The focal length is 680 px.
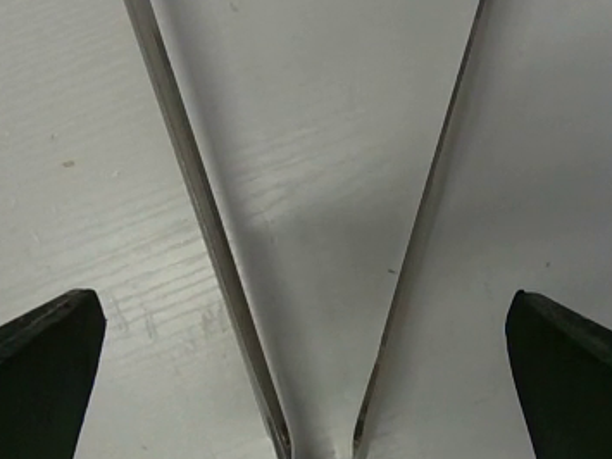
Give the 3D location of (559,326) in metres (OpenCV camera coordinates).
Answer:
(0.044, 0.017, 0.118)

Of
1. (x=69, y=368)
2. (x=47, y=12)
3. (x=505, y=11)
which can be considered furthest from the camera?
(x=47, y=12)

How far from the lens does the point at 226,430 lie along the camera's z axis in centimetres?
23.5

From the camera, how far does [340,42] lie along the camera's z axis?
220 millimetres

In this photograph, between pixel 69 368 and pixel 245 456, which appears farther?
pixel 245 456

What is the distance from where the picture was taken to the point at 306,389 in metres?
0.230

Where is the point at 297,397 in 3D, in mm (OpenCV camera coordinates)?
(-3, 56, 230)

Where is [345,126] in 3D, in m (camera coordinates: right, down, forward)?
(0.013, -0.034, 0.222)

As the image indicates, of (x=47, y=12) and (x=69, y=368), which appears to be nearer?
(x=69, y=368)

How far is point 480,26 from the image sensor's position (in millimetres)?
214

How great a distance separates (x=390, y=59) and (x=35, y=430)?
0.154 meters

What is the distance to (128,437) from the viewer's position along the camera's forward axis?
0.787 feet

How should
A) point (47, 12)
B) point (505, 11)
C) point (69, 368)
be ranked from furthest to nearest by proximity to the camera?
1. point (47, 12)
2. point (505, 11)
3. point (69, 368)

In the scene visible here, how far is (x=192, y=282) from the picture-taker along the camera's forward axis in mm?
233

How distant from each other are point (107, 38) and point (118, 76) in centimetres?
1.4

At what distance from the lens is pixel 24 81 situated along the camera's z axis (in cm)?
23.6

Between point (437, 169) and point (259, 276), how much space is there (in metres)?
0.068

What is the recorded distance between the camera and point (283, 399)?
23.1cm

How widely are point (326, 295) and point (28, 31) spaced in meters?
0.139

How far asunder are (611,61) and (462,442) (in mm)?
130

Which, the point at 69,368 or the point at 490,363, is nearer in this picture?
the point at 69,368

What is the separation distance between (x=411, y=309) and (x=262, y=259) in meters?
0.052

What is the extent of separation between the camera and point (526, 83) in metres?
0.213
